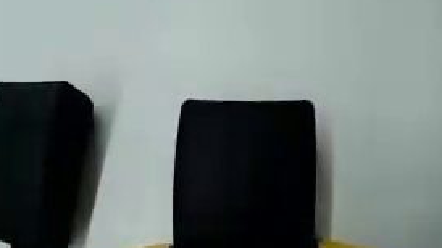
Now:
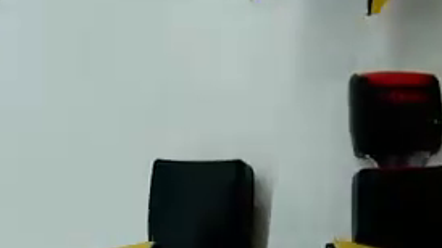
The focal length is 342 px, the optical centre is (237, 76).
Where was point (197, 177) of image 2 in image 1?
[30, 91]
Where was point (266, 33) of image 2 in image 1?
out of view
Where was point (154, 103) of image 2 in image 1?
[30, 31]
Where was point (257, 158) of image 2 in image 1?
[110, 86]
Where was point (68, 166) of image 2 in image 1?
out of view
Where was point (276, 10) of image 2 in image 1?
out of view
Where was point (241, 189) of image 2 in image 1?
[70, 107]
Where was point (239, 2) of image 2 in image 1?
out of view
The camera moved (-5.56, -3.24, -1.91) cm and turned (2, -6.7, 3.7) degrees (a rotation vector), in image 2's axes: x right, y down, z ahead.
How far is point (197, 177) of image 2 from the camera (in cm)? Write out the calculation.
Match in image 1: (30, 91)
Lens distortion: too large to triangulate
Depth ≈ 16.0 cm
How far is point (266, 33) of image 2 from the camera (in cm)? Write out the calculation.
Match in image 1: out of view, so can't triangulate
Depth ≈ 23.2 cm
